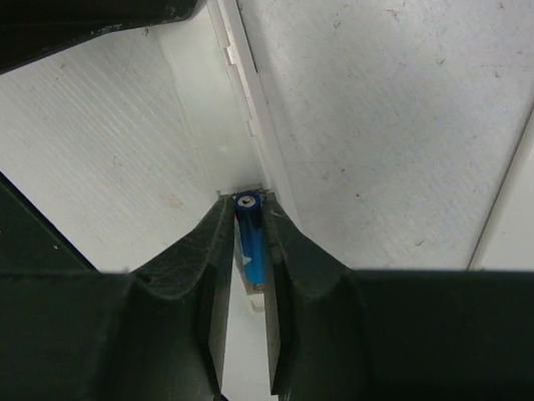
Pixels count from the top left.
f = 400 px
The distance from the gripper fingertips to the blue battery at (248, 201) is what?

0.4 centimeters

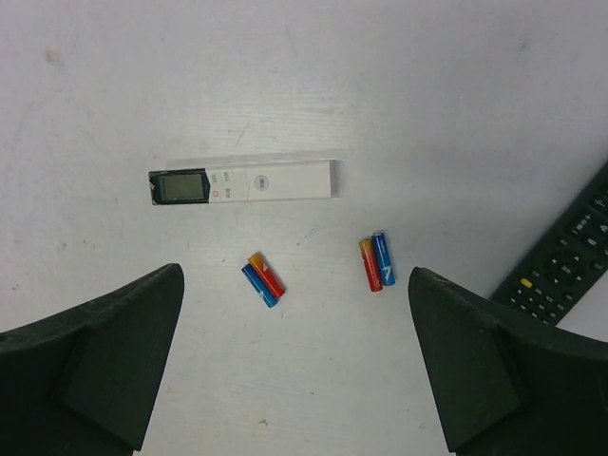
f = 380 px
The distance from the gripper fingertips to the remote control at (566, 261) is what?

22.2 centimeters

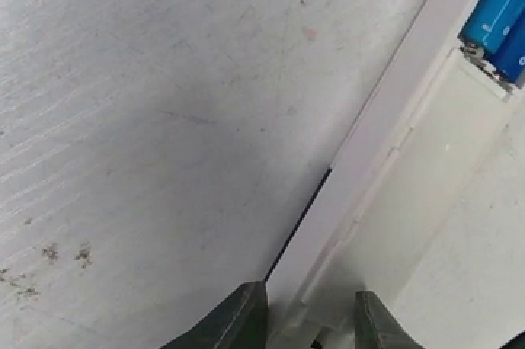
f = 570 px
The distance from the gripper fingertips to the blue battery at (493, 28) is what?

8.2 centimeters

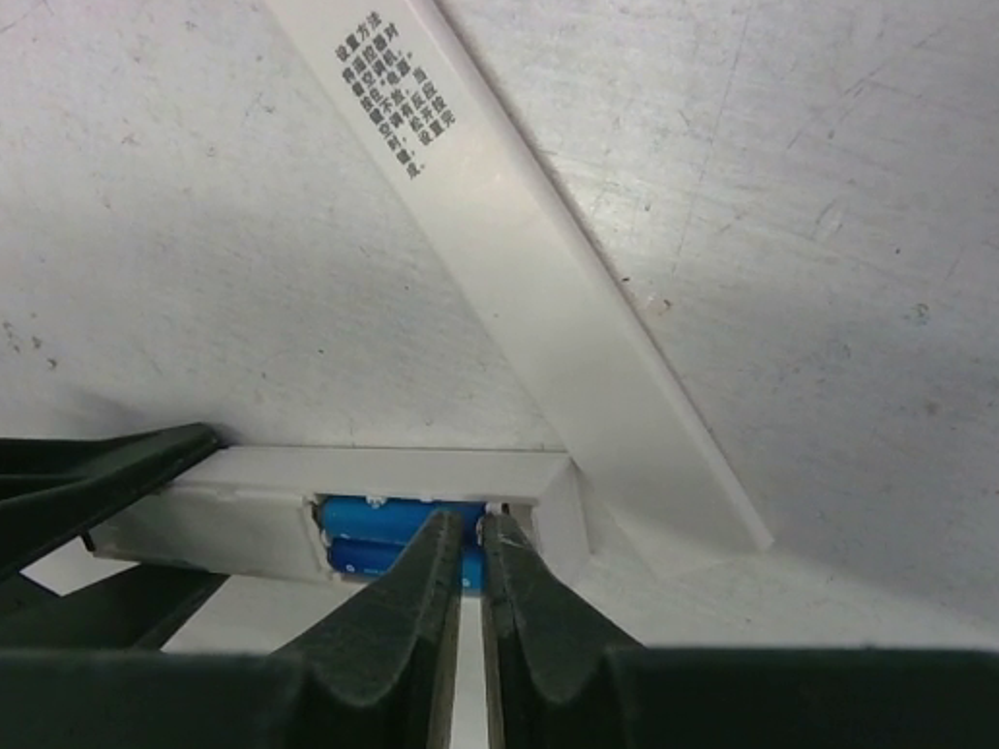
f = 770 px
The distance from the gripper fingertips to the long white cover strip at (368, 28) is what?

9.4 centimeters

